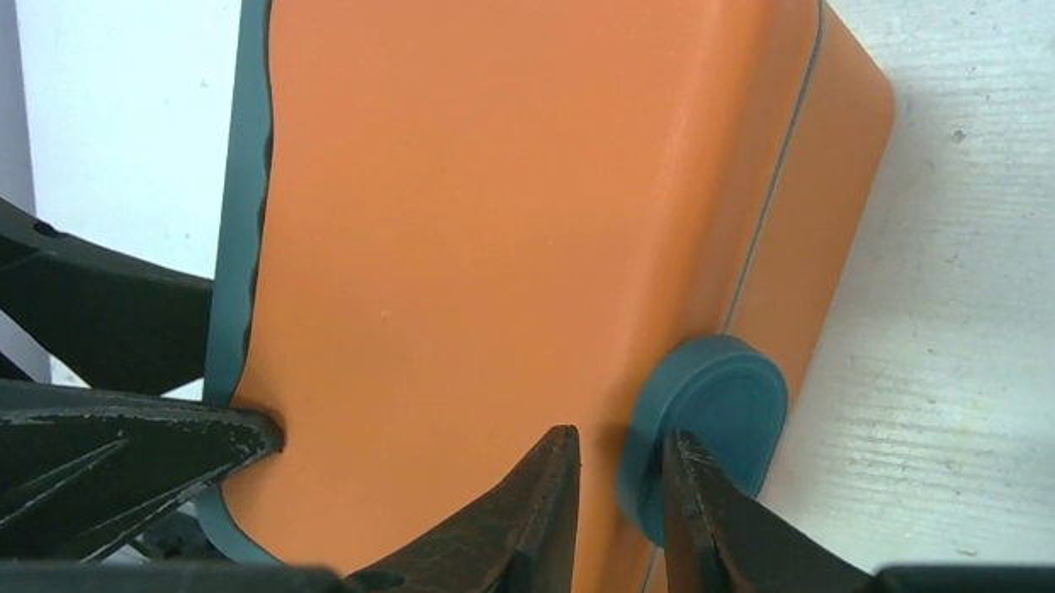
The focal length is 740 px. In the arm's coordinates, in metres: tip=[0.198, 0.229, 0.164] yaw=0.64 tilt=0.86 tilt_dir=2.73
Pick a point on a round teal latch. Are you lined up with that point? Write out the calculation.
Round teal latch: at (714, 391)
Where the gripper would land if it went straight down: (629, 436)
Offset right in the picture ≈ 0.015 m
Offset up in the picture ≈ 0.010 m
Picture right, in the arm's axes = (cos(yaw), sin(yaw)) = (cos(0.64), sin(0.64)) = (0.802, 0.597)
Picture up, in the arm's axes = (-sin(yaw), cos(yaw)) = (-0.597, 0.802)
Move = offset right * picture right + offset up * picture up = 0.015 * (0.802, 0.597) + 0.010 * (-0.597, 0.802) = (0.006, 0.017) m
New position = tip + move = (0.198, 0.229) + (0.006, 0.017) = (0.204, 0.246) m
Length of the move = sqrt(0.006^2 + 0.017^2) = 0.018 m
Lined up (within 0.02 m)? 0.018 < 0.02, so yes
